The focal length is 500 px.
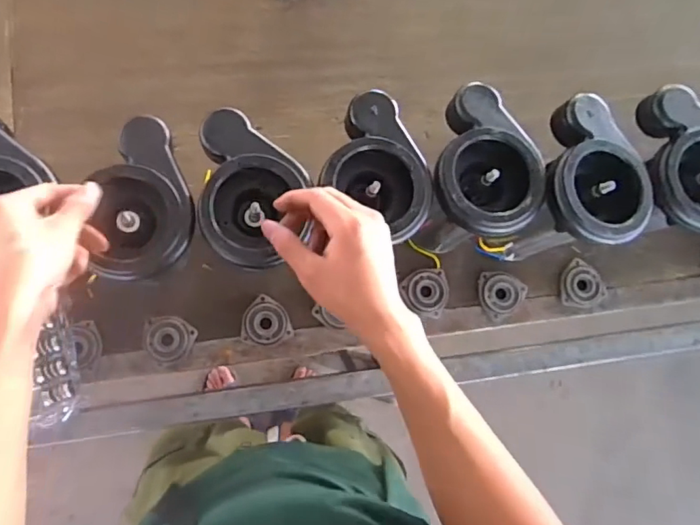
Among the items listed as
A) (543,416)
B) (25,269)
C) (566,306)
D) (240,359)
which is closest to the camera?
(25,269)

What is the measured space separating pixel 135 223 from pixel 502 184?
0.402 m

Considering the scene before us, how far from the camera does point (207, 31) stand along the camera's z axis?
71.8 centimetres

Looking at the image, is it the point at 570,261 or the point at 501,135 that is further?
the point at 570,261

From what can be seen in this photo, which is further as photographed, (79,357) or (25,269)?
(79,357)

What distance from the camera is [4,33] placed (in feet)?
2.224

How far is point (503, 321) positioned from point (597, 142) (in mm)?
273

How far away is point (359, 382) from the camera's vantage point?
26.92 inches

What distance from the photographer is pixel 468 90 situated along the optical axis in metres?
0.590

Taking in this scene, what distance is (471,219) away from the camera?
0.559 meters

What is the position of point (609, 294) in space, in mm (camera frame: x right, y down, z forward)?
(379, 48, 776)

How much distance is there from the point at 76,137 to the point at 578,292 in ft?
2.446

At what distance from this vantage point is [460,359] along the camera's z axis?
2.356 feet

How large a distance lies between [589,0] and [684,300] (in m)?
0.468

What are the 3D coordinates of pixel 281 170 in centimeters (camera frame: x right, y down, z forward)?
(-7.3, -9.6, 52.3)

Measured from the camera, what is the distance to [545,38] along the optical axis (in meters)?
0.806

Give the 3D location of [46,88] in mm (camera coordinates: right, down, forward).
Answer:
(-429, -246, 677)

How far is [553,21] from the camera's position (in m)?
0.802

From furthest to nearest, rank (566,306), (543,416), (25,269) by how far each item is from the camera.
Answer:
(543,416) → (566,306) → (25,269)

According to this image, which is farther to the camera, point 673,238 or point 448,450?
point 673,238

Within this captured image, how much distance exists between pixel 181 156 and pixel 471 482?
537 millimetres

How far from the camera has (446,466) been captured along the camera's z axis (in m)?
0.421

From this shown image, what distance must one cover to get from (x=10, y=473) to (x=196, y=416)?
0.996 feet
